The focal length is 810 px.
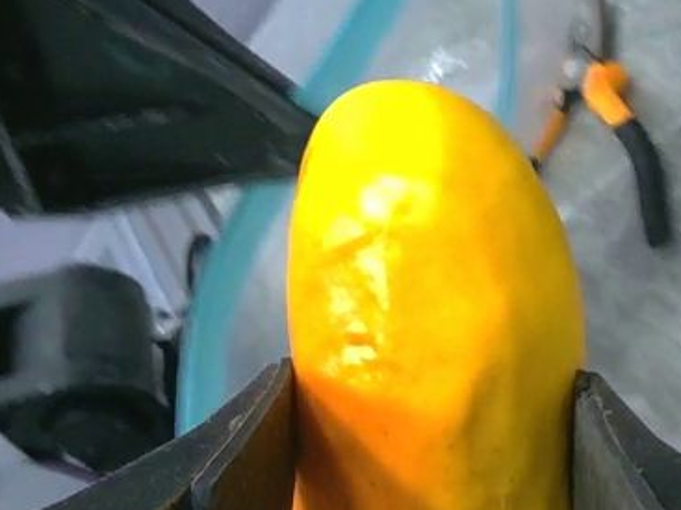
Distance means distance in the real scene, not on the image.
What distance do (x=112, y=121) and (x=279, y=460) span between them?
134mm

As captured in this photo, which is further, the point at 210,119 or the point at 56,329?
the point at 56,329

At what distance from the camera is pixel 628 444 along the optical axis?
9.9 centimetres

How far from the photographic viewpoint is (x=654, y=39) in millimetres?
354

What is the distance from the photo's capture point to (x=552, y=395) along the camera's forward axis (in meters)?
0.128

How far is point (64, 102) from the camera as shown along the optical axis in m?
0.219

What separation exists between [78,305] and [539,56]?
250 millimetres

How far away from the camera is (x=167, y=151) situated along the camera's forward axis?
22.6 cm

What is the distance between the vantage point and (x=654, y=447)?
0.317 ft

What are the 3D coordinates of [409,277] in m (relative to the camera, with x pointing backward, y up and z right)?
(-0.126, -0.004, 0.011)

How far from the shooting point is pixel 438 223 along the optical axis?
0.417 feet

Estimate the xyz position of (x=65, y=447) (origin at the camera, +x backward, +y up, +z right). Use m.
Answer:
(-0.389, -0.089, -0.124)

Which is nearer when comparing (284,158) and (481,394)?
(481,394)

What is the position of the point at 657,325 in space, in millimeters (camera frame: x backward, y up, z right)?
(-311, -28, 129)

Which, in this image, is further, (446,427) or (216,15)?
(216,15)

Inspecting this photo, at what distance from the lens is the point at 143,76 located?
21.4 cm

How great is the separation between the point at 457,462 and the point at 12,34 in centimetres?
15.3

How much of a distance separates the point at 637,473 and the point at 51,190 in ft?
0.590

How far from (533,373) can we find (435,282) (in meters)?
0.022

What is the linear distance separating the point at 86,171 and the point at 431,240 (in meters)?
0.132

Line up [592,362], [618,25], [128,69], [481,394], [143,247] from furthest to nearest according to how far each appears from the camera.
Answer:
[143,247]
[618,25]
[592,362]
[128,69]
[481,394]

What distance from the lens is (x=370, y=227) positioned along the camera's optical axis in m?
0.130

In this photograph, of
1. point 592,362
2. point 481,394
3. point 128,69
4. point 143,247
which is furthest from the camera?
point 143,247
